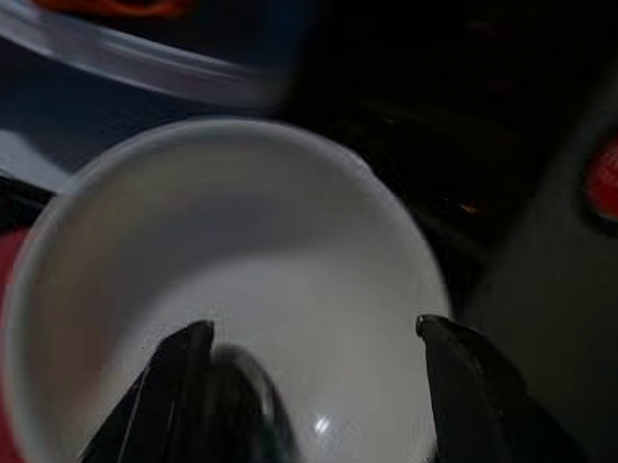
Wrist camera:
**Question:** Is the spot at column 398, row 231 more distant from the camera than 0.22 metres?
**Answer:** Nope.

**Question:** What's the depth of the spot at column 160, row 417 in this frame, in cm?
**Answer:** It's roughly 7.5 centimetres from the lens.

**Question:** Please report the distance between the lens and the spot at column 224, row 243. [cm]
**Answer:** Close to 14.3 centimetres.

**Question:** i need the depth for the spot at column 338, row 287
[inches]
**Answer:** Maybe 5.7 inches.

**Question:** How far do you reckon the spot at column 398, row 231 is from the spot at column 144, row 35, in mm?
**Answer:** That's roughly 185 millimetres.

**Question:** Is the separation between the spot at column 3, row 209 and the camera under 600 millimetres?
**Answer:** Yep.

